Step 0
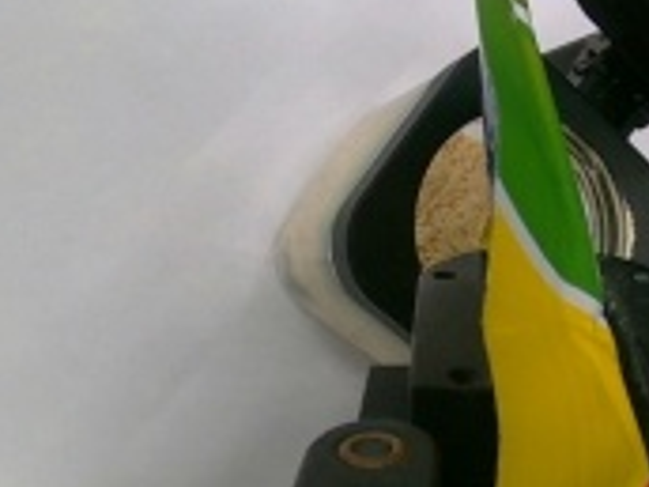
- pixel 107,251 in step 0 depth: 10 inches
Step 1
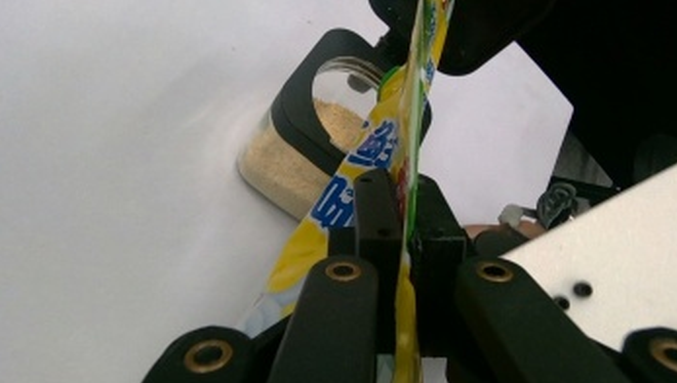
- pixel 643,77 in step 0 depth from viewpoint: 8 inches
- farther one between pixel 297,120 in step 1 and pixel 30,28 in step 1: Pixel 30,28 in step 1
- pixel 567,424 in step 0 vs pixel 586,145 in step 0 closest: Pixel 567,424 in step 0
